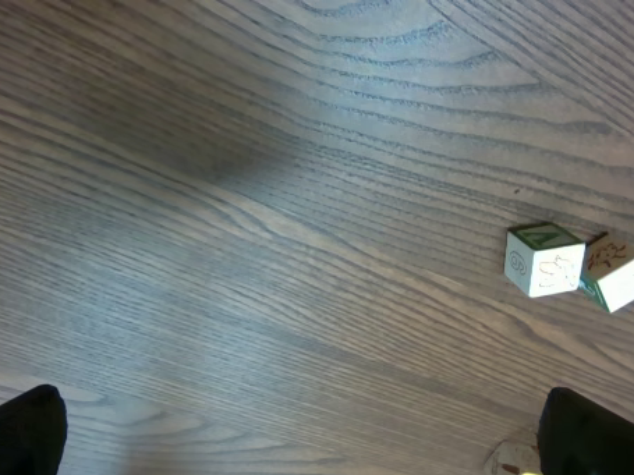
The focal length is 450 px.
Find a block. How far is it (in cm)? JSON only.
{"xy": [542, 251], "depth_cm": 24.5}
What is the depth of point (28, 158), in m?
0.221
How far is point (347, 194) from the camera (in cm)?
24.9
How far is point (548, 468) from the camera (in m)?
0.090
